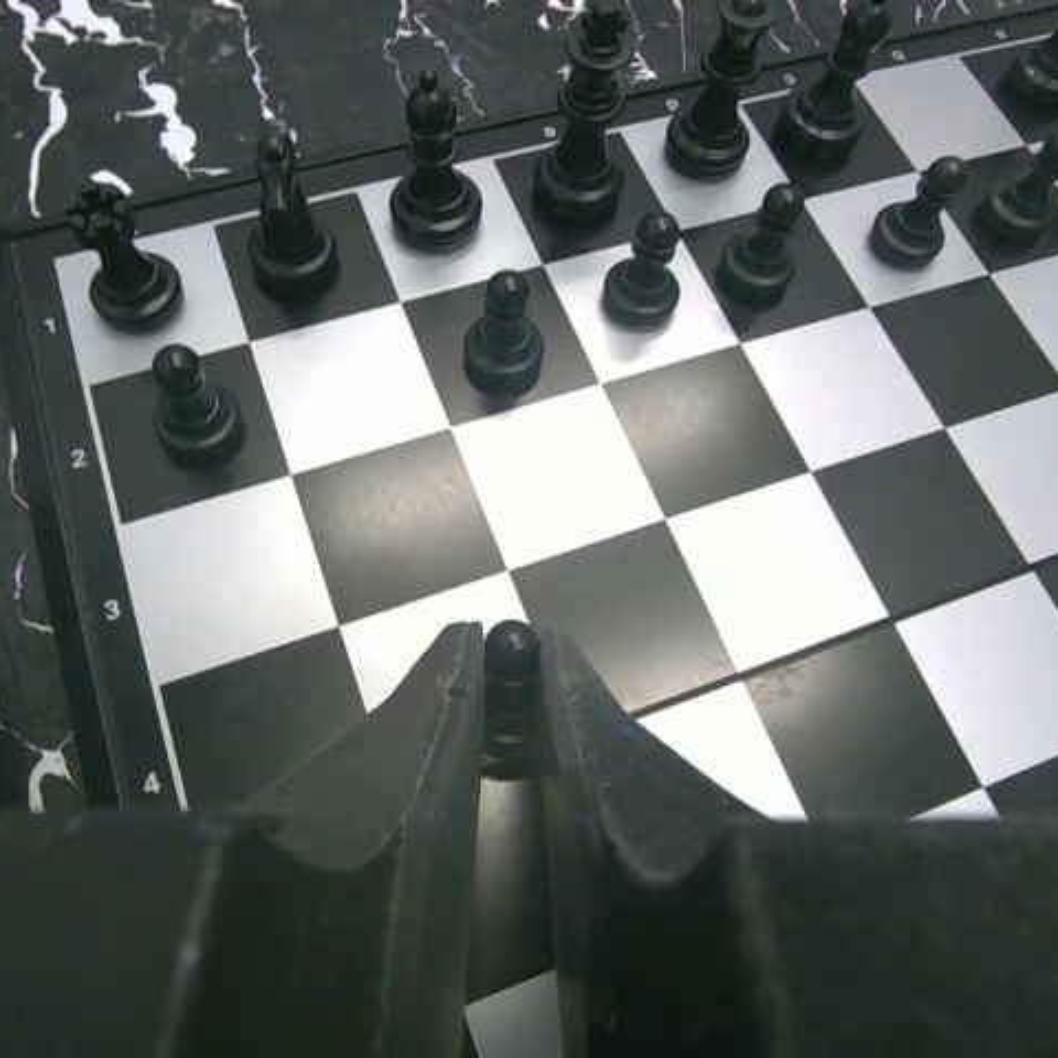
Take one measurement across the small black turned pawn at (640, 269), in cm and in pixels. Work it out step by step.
True size ≈ 2.2 cm
Endpoints: (640, 221), (640, 329)
Size in the image = 329 - 221 = 108 px
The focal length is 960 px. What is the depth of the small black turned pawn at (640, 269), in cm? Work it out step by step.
Depth = focal length * true size / size in the image = 960 * 2.2 / 108 = 19.6 cm
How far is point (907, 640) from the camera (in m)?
0.174
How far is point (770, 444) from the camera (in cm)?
18.9
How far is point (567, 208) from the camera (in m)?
0.205
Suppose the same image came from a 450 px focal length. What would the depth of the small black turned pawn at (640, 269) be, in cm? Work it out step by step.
Depth = focal length * true size / size in the image = 450 * 2.2 / 108 = 9.2 cm
